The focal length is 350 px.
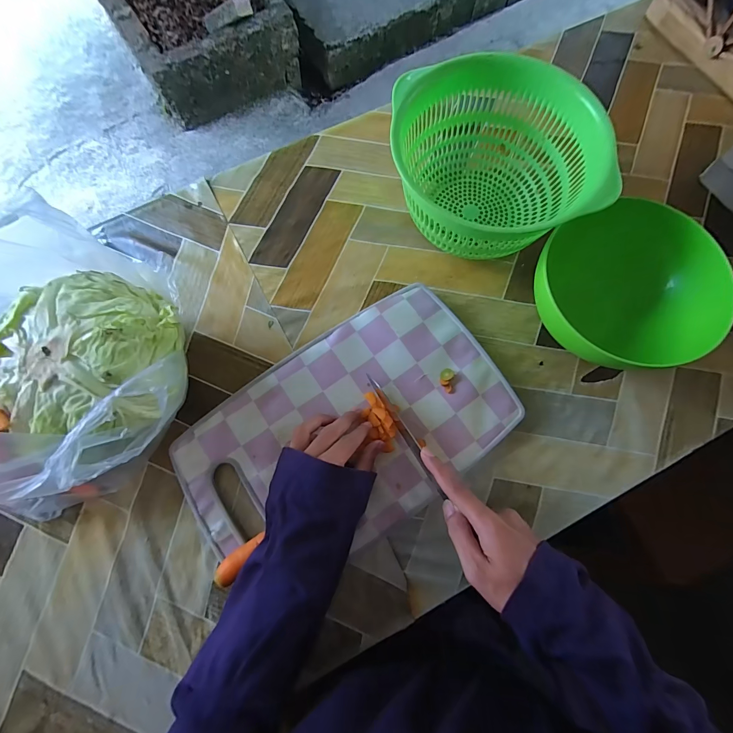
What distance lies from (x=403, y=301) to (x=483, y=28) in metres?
2.130

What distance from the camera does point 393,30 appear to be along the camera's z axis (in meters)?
1.785

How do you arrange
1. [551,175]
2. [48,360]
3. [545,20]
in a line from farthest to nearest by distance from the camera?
[545,20], [551,175], [48,360]

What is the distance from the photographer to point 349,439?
1.159 feet

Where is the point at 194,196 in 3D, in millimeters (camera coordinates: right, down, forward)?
(-237, -234, 484)

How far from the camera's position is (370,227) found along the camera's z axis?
468 mm

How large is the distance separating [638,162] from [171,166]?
1872mm

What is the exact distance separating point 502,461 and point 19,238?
563 mm

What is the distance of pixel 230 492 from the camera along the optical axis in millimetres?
383

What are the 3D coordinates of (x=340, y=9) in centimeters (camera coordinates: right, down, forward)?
(-12.7, -175.7, 173.4)

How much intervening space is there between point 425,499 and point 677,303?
338 millimetres

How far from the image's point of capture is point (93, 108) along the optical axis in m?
1.765

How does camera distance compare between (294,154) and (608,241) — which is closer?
(608,241)

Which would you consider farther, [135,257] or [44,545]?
[135,257]

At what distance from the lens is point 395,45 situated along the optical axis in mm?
1845

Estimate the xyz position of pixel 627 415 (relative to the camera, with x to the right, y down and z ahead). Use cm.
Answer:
(30.1, 5.6, 40.5)

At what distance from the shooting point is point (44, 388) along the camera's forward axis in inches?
12.44

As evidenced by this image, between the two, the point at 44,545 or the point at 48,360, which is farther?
the point at 44,545

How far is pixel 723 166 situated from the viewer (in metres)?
0.452

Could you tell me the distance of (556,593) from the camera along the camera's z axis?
0.859ft

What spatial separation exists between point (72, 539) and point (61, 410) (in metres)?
0.157

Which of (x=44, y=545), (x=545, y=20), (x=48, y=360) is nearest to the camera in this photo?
(x=48, y=360)

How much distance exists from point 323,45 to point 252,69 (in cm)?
40.3
